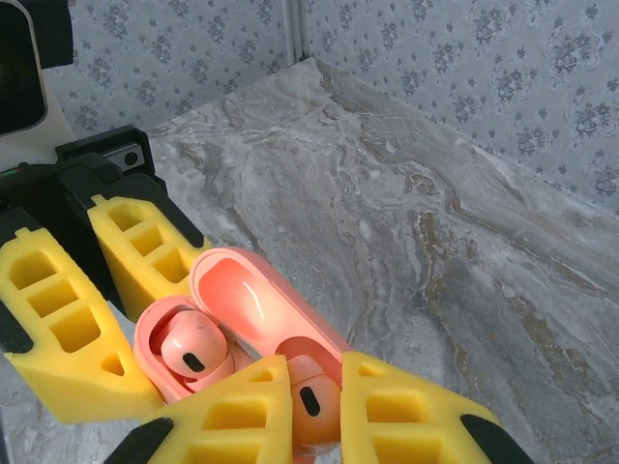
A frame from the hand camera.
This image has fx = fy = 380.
<question>So how far away from us is the point at (187,89) in this picture?
A. 308 millimeters
B. 764 millimeters
C. 485 millimeters</question>
<answer>B</answer>
<question>Of the point at (484,211) and the point at (180,263), which one is farther from the camera?
A. the point at (180,263)
B. the point at (484,211)</question>
<answer>B</answer>
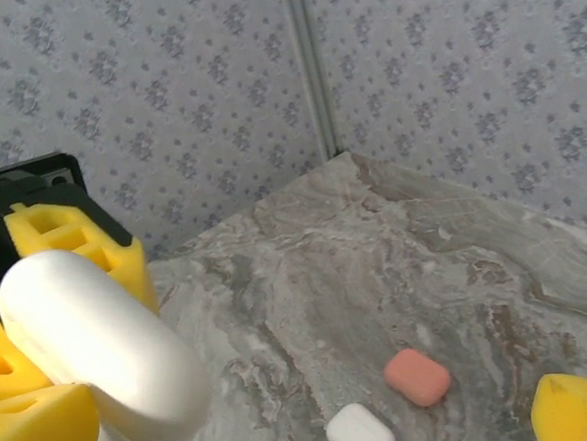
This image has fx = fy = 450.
<question>So how far away from us is the point at (342,113) in this picture?
A. 885 millimeters
B. 583 millimeters</question>
<answer>A</answer>
<question>Of the point at (304,285) and the point at (370,429), which one is farther from the camera?
A. the point at (370,429)
B. the point at (304,285)</question>
<answer>B</answer>
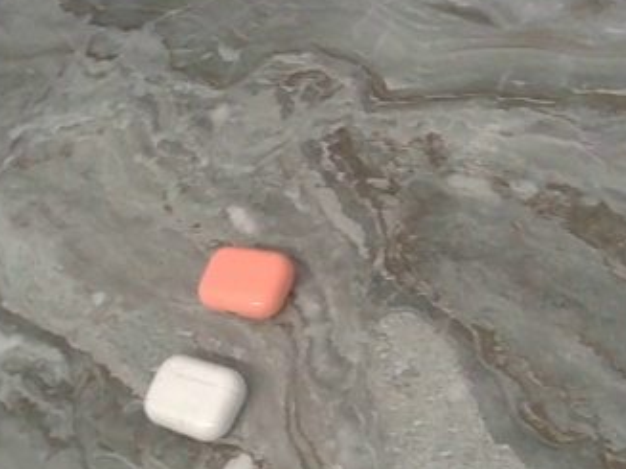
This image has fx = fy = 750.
<question>So how far away from us is the point at (159,230) in this picture?
A. 537 millimeters
B. 962 millimeters</question>
<answer>A</answer>
<question>Of the point at (556,431) and the point at (48,368), which one is farther from the camera?
A. the point at (556,431)
B. the point at (48,368)</question>
<answer>B</answer>
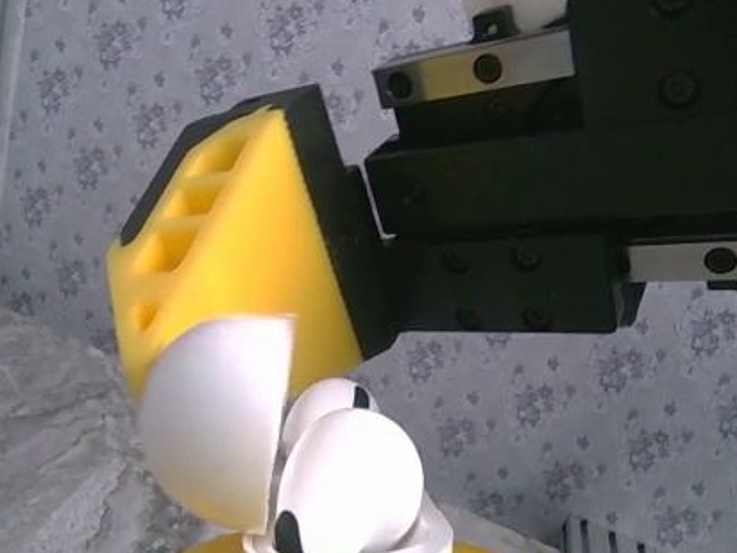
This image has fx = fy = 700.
<question>So how far away from us is the point at (79,437) in this picture?
A. 807 millimeters
B. 571 millimeters</question>
<answer>B</answer>
<question>Of the point at (161,138) and the point at (308,280), which one is farther from the camera?
A. the point at (161,138)
B. the point at (308,280)</question>
<answer>A</answer>
